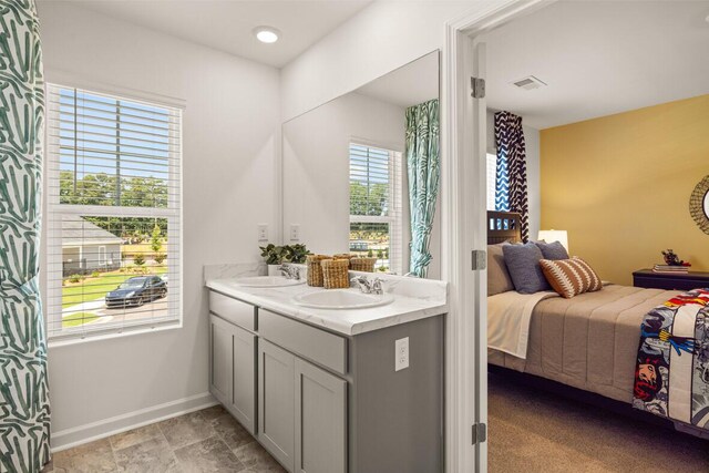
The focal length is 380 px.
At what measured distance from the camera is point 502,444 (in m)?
2.19

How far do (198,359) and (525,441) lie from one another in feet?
7.06

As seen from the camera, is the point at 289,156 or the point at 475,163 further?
the point at 289,156

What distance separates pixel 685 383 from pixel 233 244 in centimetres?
284

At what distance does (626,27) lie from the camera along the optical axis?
2652 millimetres

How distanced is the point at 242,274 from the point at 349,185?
3.58 feet

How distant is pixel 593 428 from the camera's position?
7.82 feet

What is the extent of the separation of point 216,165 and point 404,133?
145 cm

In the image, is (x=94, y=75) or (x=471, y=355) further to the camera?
(x=94, y=75)

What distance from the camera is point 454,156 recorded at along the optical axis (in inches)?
67.5

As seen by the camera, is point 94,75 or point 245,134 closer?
point 94,75

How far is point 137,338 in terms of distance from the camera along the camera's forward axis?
7.98 ft

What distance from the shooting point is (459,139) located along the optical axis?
1.71 m

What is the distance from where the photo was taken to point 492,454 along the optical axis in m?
2.09

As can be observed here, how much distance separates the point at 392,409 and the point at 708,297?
2.42 metres

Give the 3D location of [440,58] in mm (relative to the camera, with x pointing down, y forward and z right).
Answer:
(-828, 1776, 398)

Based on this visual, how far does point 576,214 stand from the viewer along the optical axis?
16.4 feet

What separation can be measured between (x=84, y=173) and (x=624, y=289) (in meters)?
4.14

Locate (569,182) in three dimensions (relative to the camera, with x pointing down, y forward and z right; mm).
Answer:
(-716, 5051, 2843)

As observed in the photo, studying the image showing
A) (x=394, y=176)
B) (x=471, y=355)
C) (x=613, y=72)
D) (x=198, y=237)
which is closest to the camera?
(x=471, y=355)

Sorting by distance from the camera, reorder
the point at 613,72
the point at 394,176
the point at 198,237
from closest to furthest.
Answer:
the point at 394,176 < the point at 198,237 < the point at 613,72

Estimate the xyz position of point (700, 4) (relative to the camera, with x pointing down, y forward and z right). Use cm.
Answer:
(-148, 244, 221)

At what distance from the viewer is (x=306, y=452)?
166cm
